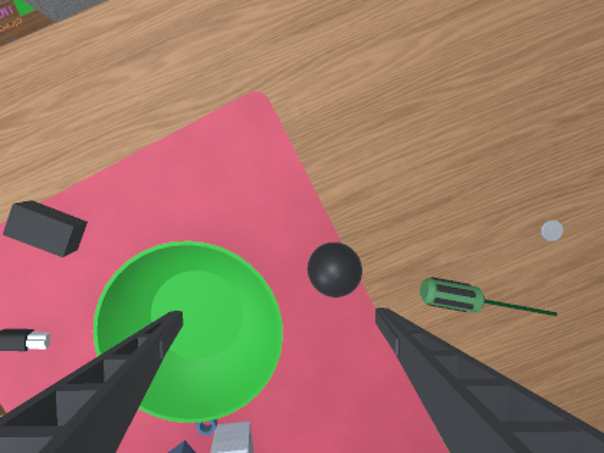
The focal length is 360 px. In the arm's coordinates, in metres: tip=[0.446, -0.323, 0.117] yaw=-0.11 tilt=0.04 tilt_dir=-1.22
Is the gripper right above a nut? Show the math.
Nut: pixel (206, 427)
Going straight down, the gripper lands at: (273, 230)
Error right in the picture ≈ -0.062 m
Error up in the picture ≈ -0.174 m
Picture right, in the arm's axes = (cos(yaw), sin(yaw)) = (cos(-0.11), sin(-0.11)) = (0.994, -0.110)
Picture up, in the arm's axes = (-sin(yaw), cos(yaw)) = (0.110, 0.994)
Move = error right * picture right + error up * picture up = -0.062 * (0.994, -0.110) + (-0.174) * (0.110, 0.994) = (-0.081, -0.166) m
Goal = tip + move = (0.446, -0.323) + (-0.081, -0.166) = (0.365, -0.489) m
Distance to move = sqrt((-0.081)^2 + (-0.166)^2) = 0.185 m
Lined up (within 0.02 m)? 0.185 >= 0.02, so no
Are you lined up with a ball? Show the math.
Ball: pixel (334, 269)
Going straight down, the gripper lands at: (273, 230)
Error right in the picture ≈ 0.044 m
Error up in the picture ≈ -0.022 m
Picture right, in the arm's axes = (cos(yaw), sin(yaw)) = (cos(-0.11), sin(-0.11)) = (0.994, -0.110)
Picture up, in the arm's axes = (-sin(yaw), cos(yaw)) = (0.110, 0.994)
Move = error right * picture right + error up * picture up = 0.044 * (0.994, -0.110) + (-0.022) * (0.110, 0.994) = (0.041, -0.027) m
Goal = tip + move = (0.446, -0.323) + (0.041, -0.027) = (0.487, -0.350) m
Distance to move = sqrt(0.041^2 + (-0.027)^2) = 0.049 m
Lined up (within 0.02 m)? 0.049 >= 0.02, so no
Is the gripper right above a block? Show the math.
Block: pixel (45, 227)
Going straight down, the gripper lands at: (273, 230)
Error right in the picture ≈ -0.177 m
Error up in the picture ≈ 0.010 m
Picture right, in the arm's axes = (cos(yaw), sin(yaw)) = (cos(-0.11), sin(-0.11)) = (0.994, -0.110)
Picture up, in the arm's axes = (-sin(yaw), cos(yaw)) = (0.110, 0.994)
Move = error right * picture right + error up * picture up = -0.177 * (0.994, -0.110) + 0.010 * (0.110, 0.994) = (-0.175, 0.029) m
Goal = tip + move = (0.446, -0.323) + (-0.175, 0.029) = (0.271, -0.294) m
Distance to move = sqrt((-0.175)^2 + 0.029^2) = 0.177 m
Lined up (within 0.02 m)? 0.177 >= 0.02, so no
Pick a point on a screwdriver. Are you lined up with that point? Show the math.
Screwdriver: pixel (462, 296)
Going straight down, the gripper lands at: (273, 230)
Error right in the picture ≈ 0.150 m
Error up in the picture ≈ -0.054 m
Picture right, in the arm's axes = (cos(yaw), sin(yaw)) = (cos(-0.11), sin(-0.11)) = (0.994, -0.110)
Picture up, in the arm's axes = (-sin(yaw), cos(yaw)) = (0.110, 0.994)
Move = error right * picture right + error up * picture up = 0.150 * (0.994, -0.110) + (-0.054) * (0.110, 0.994) = (0.143, -0.070) m
Goal = tip + move = (0.446, -0.323) + (0.143, -0.070) = (0.589, -0.393) m
Distance to move = sqrt(0.143^2 + (-0.070)^2) = 0.159 m
Lined up (within 0.02 m)? 0.159 >= 0.02, so no
